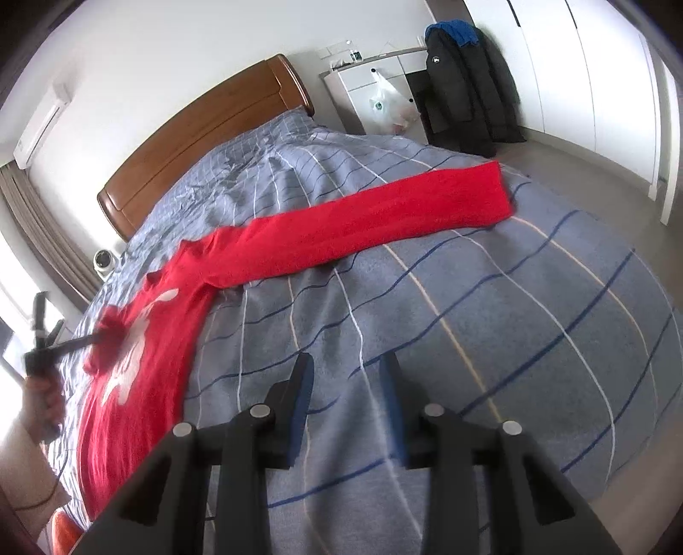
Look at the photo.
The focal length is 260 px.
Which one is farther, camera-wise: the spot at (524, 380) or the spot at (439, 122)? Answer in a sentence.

Of the spot at (524, 380) and the spot at (439, 122), the one with the larger depth is the spot at (439, 122).

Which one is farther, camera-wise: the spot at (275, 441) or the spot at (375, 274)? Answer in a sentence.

Of the spot at (275, 441) and the spot at (375, 274), the one with the larger depth is the spot at (375, 274).

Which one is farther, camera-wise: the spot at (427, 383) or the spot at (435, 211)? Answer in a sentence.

Of the spot at (427, 383) and the spot at (435, 211), the one with the larger depth is the spot at (435, 211).

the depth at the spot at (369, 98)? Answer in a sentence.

Measured from the camera, the spot at (369, 98) is 46.8 inches away.

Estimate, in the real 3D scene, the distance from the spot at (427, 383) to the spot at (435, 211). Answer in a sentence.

As the crow flies, the spot at (427, 383) to the spot at (435, 211) is 5.5 inches.

